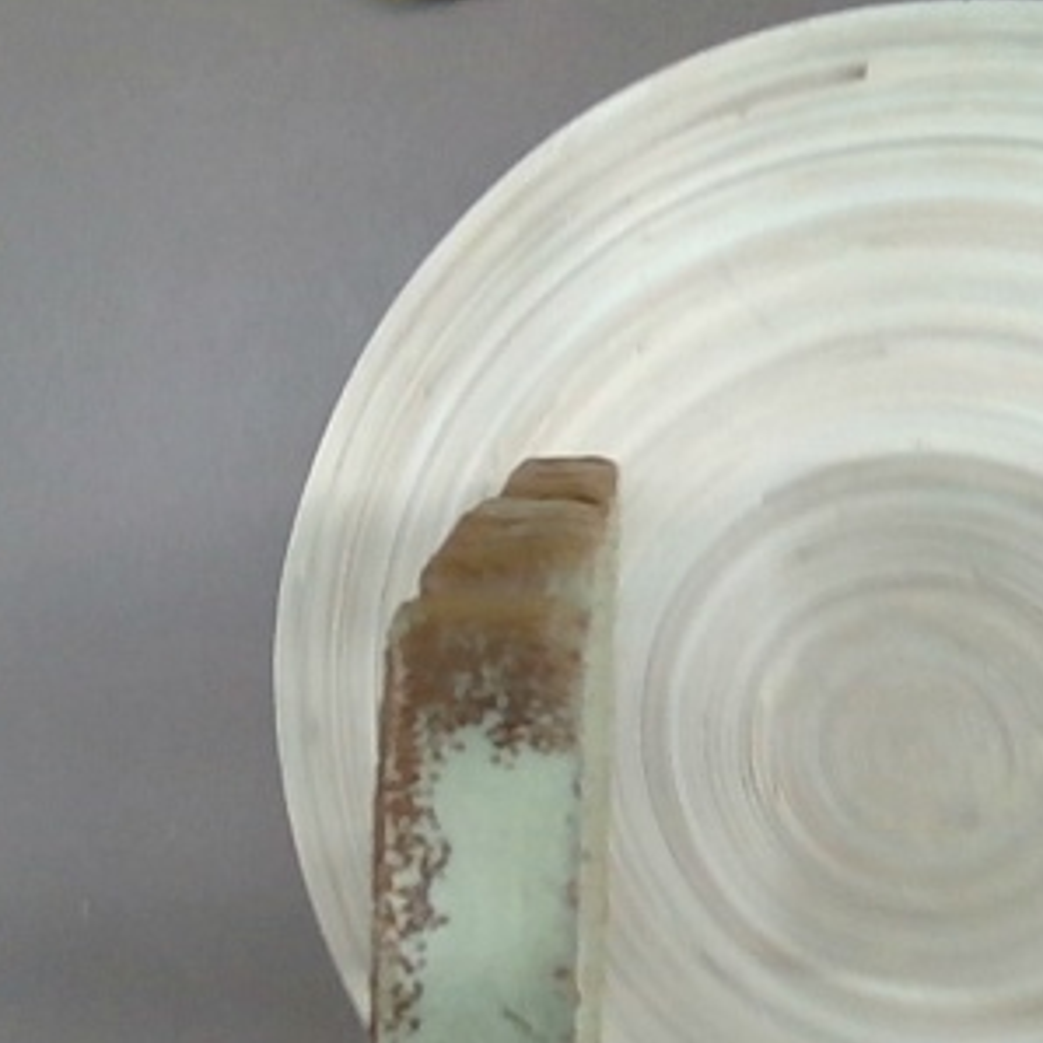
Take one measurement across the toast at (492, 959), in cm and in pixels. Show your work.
Real span ≈ 1.9 cm
Edges: (374, 954), (584, 964)
Span in pixels = √((584 − 374)² + (964 − 954)²) = 210 px
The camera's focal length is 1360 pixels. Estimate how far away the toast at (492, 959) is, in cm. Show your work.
Depth = focal length × real span / span in pixels = 1360 × 1.9 / 210 = 12.3 cm
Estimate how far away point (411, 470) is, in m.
0.326
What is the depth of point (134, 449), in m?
0.378
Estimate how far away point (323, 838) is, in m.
0.361
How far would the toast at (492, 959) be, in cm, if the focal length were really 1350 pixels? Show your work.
Depth = focal length × real span / span in pixels = 1350 × 1.9 / 210 = 12.2 cm
